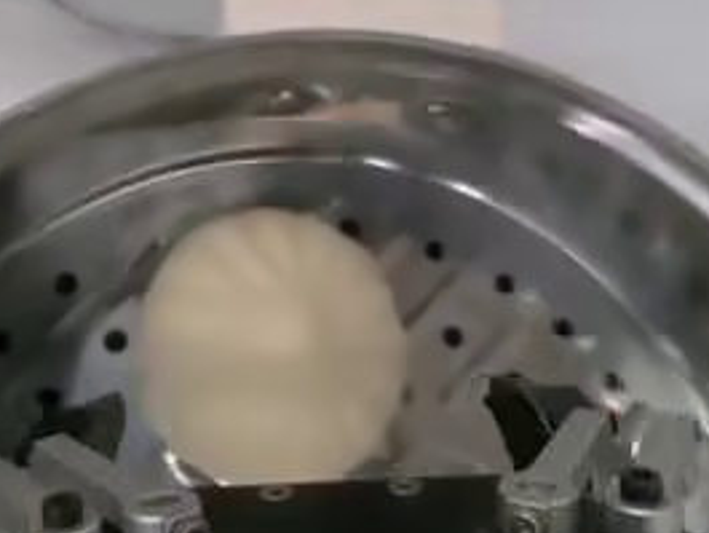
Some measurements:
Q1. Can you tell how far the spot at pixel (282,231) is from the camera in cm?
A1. approximately 23.3 cm

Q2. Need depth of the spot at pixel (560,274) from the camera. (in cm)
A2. approximately 26.0 cm

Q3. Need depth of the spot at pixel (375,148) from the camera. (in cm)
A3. approximately 24.5 cm

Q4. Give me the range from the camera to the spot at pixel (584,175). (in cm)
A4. approximately 23.5 cm

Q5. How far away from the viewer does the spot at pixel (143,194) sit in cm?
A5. approximately 24.0 cm

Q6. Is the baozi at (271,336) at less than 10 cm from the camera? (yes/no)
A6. no

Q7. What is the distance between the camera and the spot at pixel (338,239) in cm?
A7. approximately 23.9 cm

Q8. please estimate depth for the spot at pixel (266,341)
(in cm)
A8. approximately 22.1 cm

